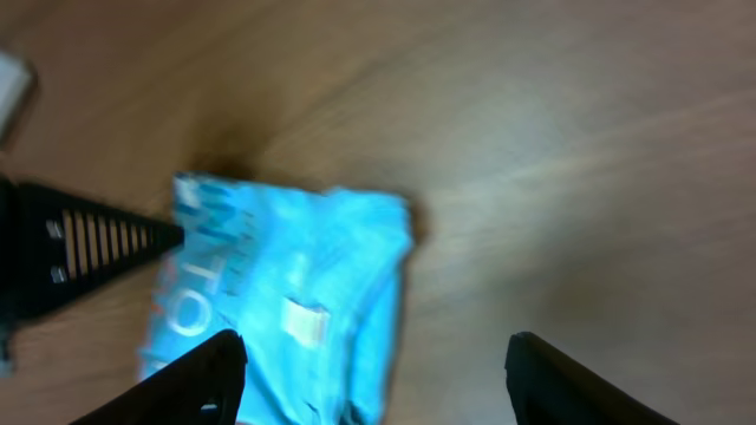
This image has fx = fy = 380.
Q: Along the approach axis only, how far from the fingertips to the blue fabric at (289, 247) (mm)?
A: 198 millimeters
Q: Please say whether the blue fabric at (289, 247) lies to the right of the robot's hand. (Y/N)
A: N
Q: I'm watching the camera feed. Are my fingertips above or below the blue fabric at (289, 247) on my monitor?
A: below
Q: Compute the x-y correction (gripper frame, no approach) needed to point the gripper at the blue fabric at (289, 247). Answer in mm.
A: left: 70 millimeters and down: 85 millimeters
